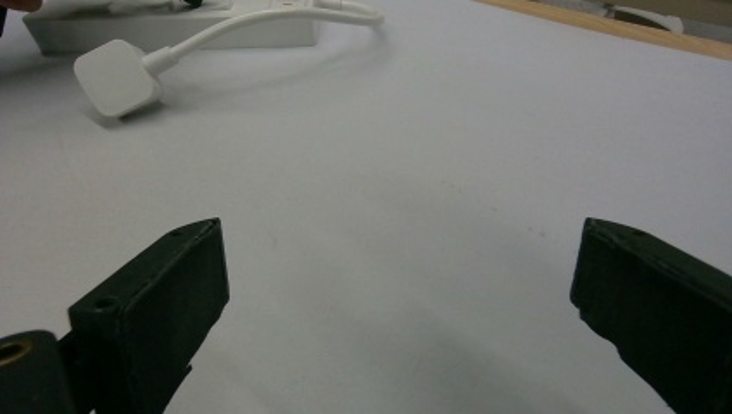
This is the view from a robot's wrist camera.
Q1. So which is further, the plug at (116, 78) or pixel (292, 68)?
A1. Pixel (292, 68).

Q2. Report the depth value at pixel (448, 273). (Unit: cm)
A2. 15 centimeters.

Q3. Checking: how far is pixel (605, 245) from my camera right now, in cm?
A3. 8 centimeters.

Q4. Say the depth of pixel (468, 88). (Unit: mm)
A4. 245 millimeters.

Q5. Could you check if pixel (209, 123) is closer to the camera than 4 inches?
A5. No.

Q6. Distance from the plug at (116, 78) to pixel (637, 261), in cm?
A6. 26 centimeters.

